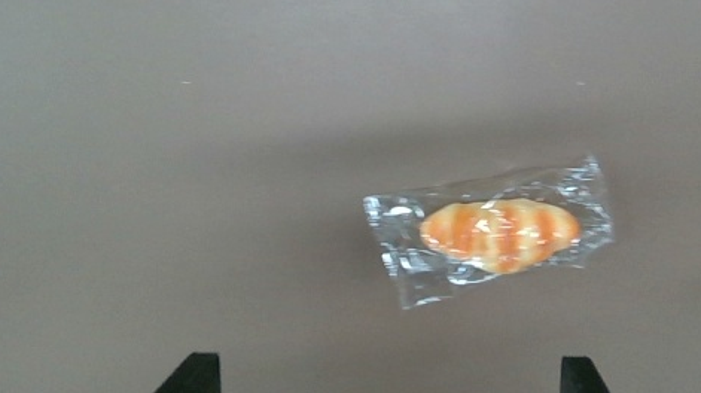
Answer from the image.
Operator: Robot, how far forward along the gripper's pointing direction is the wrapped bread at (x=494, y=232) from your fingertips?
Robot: 30.1 centimetres
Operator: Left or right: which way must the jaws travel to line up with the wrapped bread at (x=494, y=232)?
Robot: right
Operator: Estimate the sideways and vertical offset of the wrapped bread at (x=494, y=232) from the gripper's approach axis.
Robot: 6.8 centimetres to the right and 6.5 centimetres down
